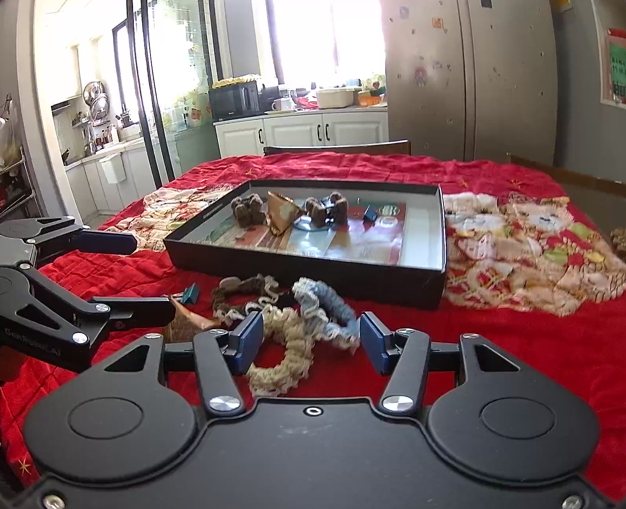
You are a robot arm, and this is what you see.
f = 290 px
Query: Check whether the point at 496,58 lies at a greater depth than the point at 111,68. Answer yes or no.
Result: No.
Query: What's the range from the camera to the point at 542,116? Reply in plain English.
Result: Close to 983 millimeters.
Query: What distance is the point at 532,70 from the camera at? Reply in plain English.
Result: Estimated at 887 millimeters.
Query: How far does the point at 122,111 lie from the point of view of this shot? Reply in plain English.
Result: About 2848 millimeters from the camera.
